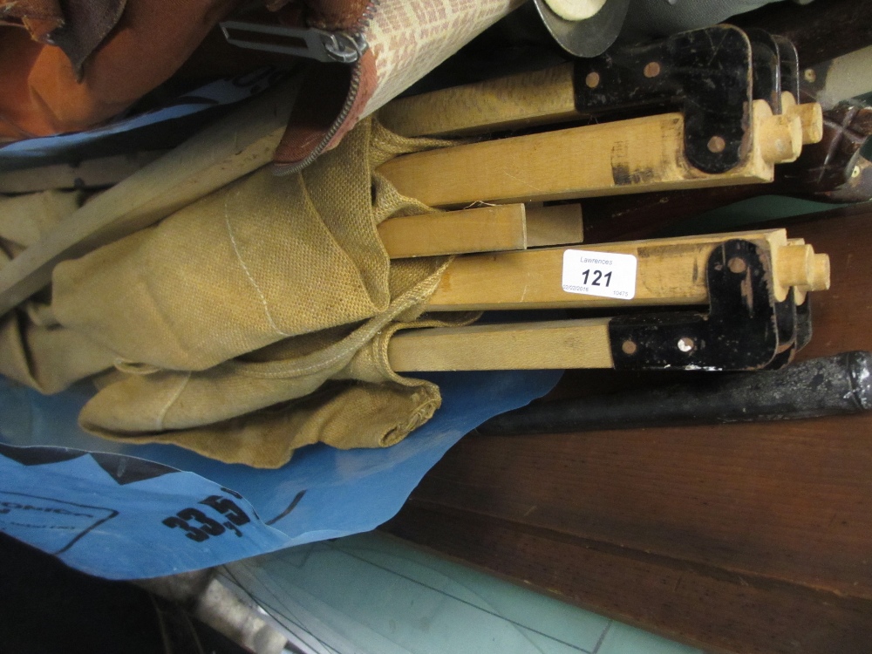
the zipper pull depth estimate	45.3cm
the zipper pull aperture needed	1.3cm
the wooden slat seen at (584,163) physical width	3.7cm
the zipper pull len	6.5cm
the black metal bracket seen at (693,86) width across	7.1cm
